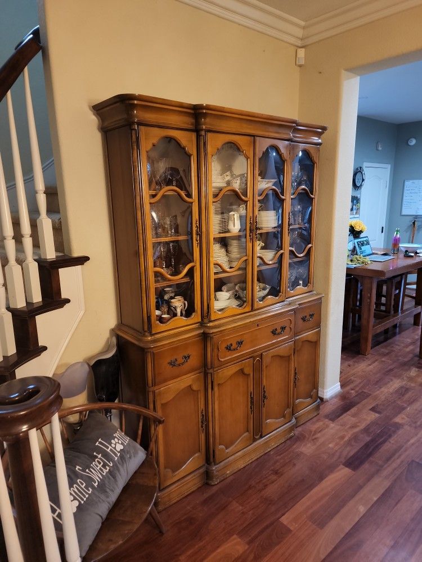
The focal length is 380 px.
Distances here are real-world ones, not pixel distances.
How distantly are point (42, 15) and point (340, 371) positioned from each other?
10.9 ft

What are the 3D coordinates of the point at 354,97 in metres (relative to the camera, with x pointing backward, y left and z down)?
(-2.62, -1.00, -1.28)

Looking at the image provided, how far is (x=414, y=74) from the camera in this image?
12.6ft

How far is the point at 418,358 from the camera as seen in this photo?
3.70m

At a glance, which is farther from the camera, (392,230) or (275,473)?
(392,230)

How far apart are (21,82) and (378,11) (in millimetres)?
2423

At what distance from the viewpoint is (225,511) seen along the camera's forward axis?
194 centimetres

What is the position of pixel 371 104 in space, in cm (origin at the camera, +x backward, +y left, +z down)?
(-514, -219, -242)

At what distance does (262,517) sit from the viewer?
75.0 inches

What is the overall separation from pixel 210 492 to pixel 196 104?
6.61 ft

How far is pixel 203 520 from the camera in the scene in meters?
1.89

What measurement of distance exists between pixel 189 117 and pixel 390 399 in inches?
102

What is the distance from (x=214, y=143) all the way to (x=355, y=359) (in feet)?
8.98

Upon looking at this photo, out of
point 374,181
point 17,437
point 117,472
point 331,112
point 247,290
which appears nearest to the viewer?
point 17,437

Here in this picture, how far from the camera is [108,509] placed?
141 cm

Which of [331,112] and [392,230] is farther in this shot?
[392,230]

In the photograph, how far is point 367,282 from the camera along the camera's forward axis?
3.70 m

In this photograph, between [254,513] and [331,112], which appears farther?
[331,112]

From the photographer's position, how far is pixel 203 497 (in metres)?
2.04

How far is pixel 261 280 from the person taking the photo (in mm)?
2332

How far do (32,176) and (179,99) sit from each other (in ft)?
4.12

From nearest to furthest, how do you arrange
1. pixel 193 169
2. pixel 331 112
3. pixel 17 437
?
1. pixel 17 437
2. pixel 193 169
3. pixel 331 112

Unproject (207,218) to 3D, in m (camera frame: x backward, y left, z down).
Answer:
(-1.91, 0.02, -0.32)
